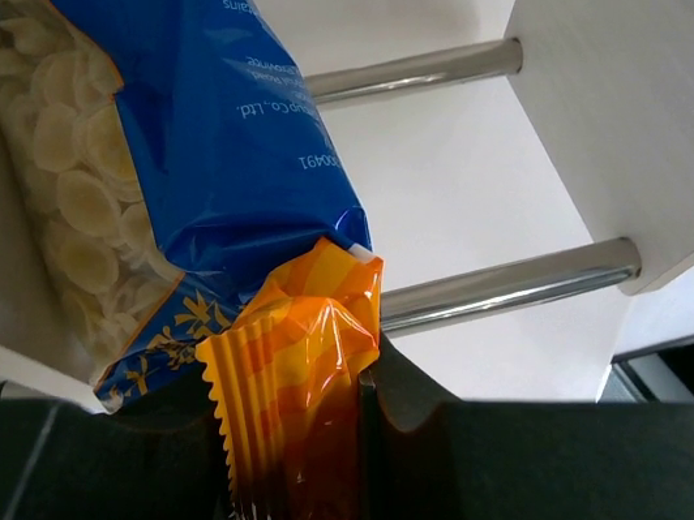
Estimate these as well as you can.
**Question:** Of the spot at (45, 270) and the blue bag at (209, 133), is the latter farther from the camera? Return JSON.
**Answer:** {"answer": false}

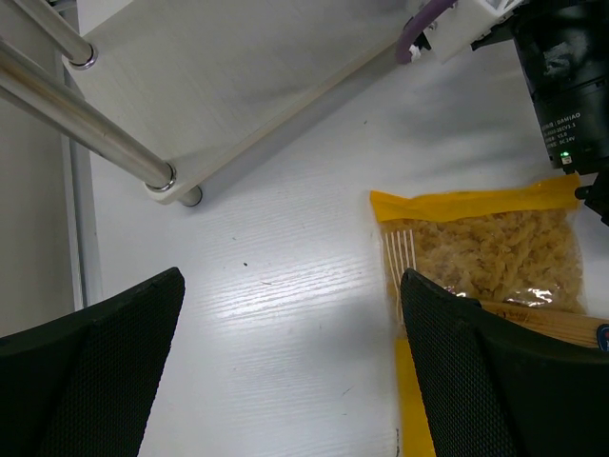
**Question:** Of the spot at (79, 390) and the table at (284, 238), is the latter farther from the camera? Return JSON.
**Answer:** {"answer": true}

